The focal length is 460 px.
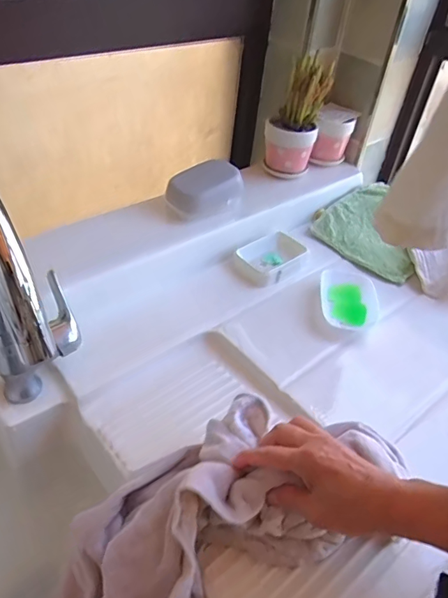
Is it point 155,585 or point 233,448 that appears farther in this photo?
point 233,448

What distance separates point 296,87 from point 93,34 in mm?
429

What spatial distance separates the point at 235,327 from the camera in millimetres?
677

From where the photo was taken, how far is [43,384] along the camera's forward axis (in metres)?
0.577

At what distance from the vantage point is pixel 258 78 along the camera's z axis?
933 millimetres

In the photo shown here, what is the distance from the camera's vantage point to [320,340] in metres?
0.675

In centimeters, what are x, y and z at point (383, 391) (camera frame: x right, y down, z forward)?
(22.4, 13.0, 65.0)

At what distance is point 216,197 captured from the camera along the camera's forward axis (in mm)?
756

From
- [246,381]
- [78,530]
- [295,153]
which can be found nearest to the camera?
[78,530]

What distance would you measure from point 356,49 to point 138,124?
43.0cm

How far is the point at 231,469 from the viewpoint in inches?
17.03

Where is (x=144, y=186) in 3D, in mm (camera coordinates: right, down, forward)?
(-158, -223, 923)

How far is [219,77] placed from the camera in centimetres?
91.1

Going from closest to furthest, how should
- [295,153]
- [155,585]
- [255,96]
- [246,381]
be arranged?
[155,585]
[246,381]
[295,153]
[255,96]

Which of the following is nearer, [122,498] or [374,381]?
[122,498]

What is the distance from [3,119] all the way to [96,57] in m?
0.176

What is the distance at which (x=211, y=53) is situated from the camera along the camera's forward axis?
864mm

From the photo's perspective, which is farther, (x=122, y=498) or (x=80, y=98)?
(x=80, y=98)

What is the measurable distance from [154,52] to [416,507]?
771 millimetres

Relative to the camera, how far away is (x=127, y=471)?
51.8cm

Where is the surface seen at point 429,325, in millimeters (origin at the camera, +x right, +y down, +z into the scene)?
(310, 40, 697)

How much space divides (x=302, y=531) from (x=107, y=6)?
0.949m

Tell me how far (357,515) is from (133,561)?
0.202m
